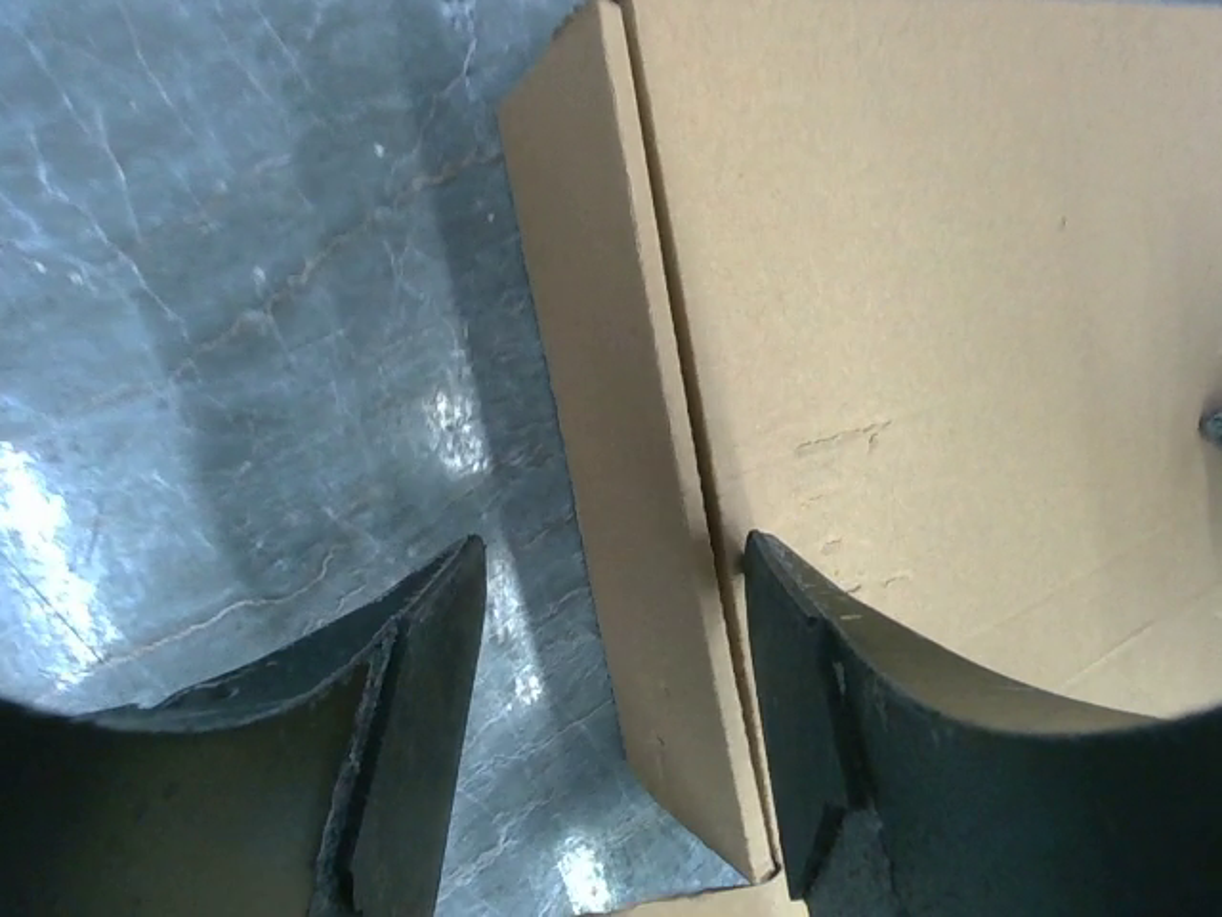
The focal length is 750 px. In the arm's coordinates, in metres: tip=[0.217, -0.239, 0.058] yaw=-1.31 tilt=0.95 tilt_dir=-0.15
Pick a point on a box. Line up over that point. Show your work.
Box: pixel (875, 262)
Where the gripper would land: (520, 527)
Offset right in the picture ~ 0.059 m
Offset up in the picture ~ 0.062 m
Picture right, in the arm's axes = (cos(yaw), sin(yaw)) = (cos(-1.31), sin(-1.31)) = (0.258, -0.966)
Picture up, in the arm's axes = (-sin(yaw), cos(yaw)) = (0.966, 0.258)
Move = offset right * picture right + offset up * picture up = 0.059 * (0.258, -0.966) + 0.062 * (0.966, 0.258) = (0.075, -0.041) m
Target = tip + move = (0.217, -0.239) + (0.075, -0.041) = (0.292, -0.280) m
Distance to move = sqrt(0.075**2 + (-0.041)**2) = 0.085 m
Lined up before moving (within 0.02 m)? 0.085 >= 0.02, so no
